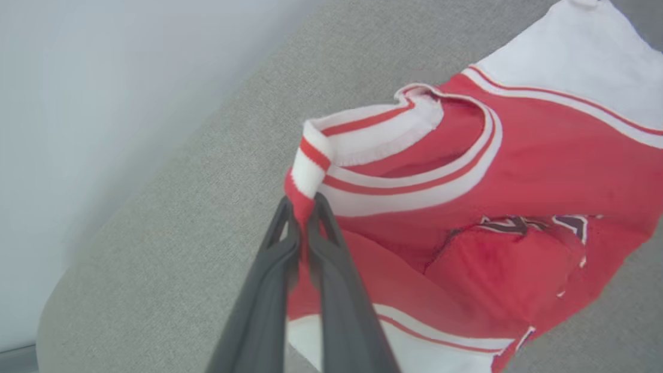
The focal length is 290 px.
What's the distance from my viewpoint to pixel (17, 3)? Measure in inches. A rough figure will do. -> Approx. 10 in.
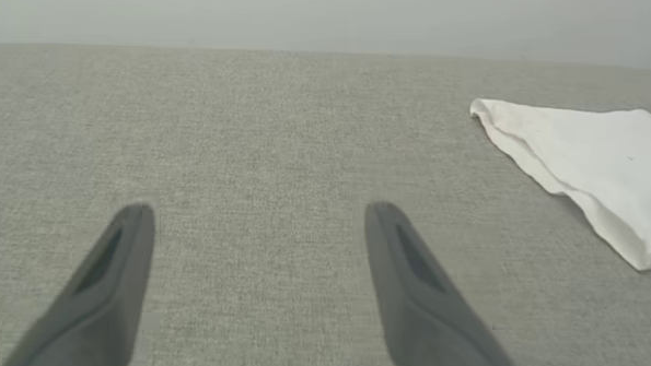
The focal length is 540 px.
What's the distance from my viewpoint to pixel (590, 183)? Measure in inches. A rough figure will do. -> Approx. 11 in.
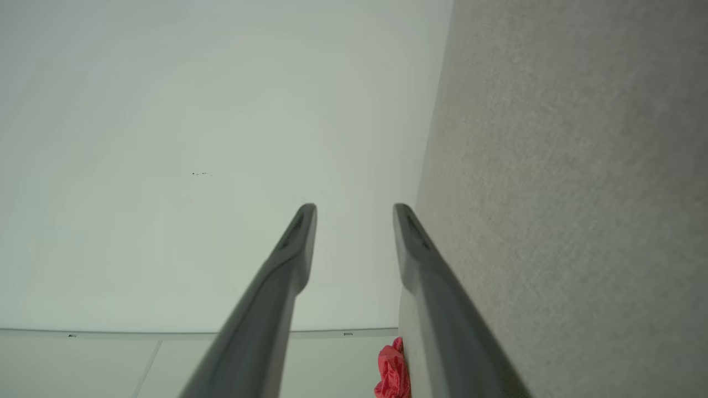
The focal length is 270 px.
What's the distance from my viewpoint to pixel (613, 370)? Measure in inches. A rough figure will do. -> Approx. 5 in.
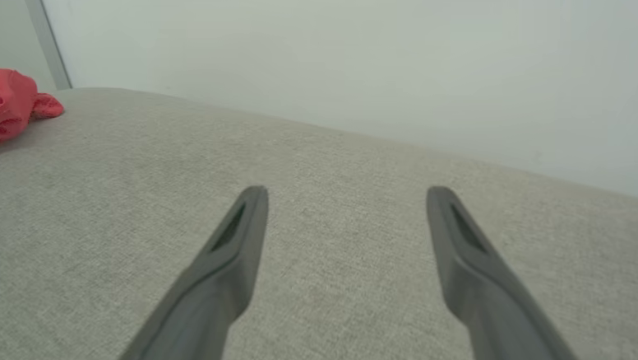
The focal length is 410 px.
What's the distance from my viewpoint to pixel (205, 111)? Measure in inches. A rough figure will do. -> Approx. 19 in.
